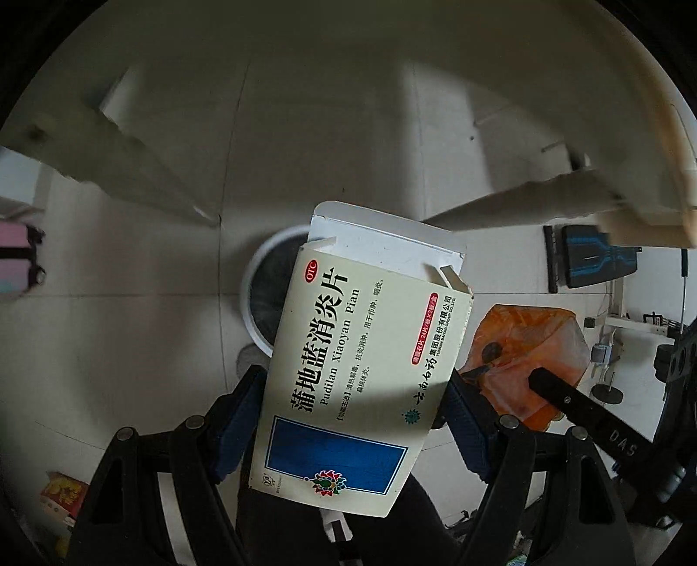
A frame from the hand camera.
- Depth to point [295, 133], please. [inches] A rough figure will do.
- About 26 in.
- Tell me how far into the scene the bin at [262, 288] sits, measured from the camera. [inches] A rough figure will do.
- 20 in, roughly.
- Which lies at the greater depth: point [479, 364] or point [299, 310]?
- Point [479, 364], I'd say.
